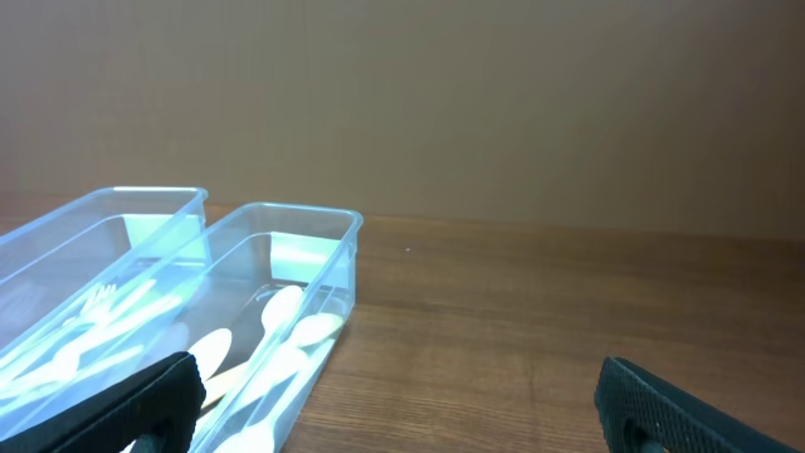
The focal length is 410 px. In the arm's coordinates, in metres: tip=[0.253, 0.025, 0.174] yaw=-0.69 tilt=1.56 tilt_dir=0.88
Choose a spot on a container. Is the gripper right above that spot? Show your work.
Container: at (278, 247)
Going straight down, the gripper lands: below the image
Gap right in the image ≈ -0.131 m
Gap up in the image ≈ 0.317 m
Image right, in the arm's axes = (cos(yaw), sin(yaw)) = (cos(-0.69), sin(-0.69)) = (0.771, -0.637)
Image up, in the arm's axes = (-sin(yaw), cos(yaw)) = (0.637, 0.771)
Move = gap right × image right + gap up × image up = -0.131 × (0.771, -0.637) + 0.317 × (0.637, 0.771) = (0.101, 0.328) m
Target = tip + move = (0.253, 0.025) + (0.101, 0.328) = (0.354, 0.353) m
Distance to move = √(0.101² + 0.328²) = 0.343 m
Lined up (within 0.02 m)? 0.343 ≥ 0.02, so no
